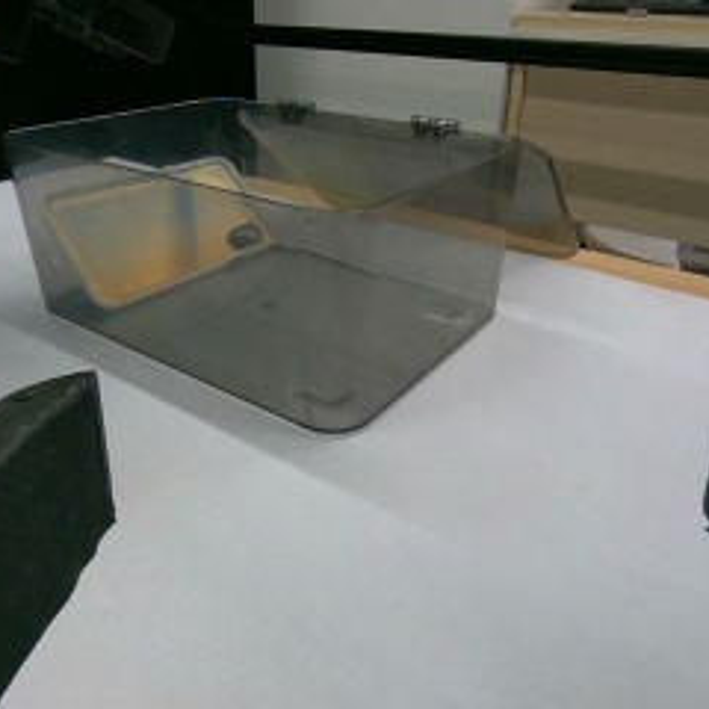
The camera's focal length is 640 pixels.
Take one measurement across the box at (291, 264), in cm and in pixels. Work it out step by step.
Real size ≈ 25.2 cm
Edge pixels: (28, 228), (496, 292)
Size in the image = √((496 − 28)² + (292 − 228)²) = 472 px
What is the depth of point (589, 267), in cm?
45.4
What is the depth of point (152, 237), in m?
0.282
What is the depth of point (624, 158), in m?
1.368
